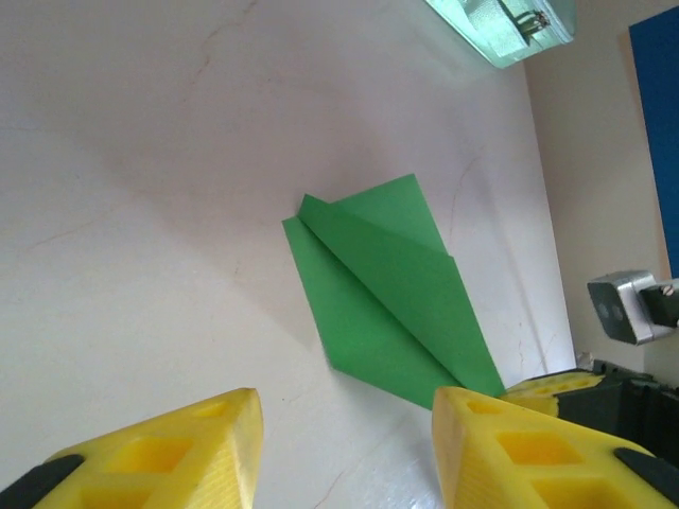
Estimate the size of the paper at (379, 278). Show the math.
Physical span ~ 14.5 cm
Edge pixels: (348, 198), (429, 407)
Span in pixels = sqrt((429 - 348)**2 + (407 - 198)**2) = 224 px
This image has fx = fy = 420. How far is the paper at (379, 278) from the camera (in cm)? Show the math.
Distance = focal length * physical span / span in pixels = 420 * 14.5 / 224 = 27.2 cm
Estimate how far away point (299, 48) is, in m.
0.294
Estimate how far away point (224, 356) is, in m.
0.223
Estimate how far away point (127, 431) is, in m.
0.073
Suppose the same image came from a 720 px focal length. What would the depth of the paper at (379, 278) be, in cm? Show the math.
Distance = focal length * physical span / span in pixels = 720 * 14.5 / 224 = 46.6 cm
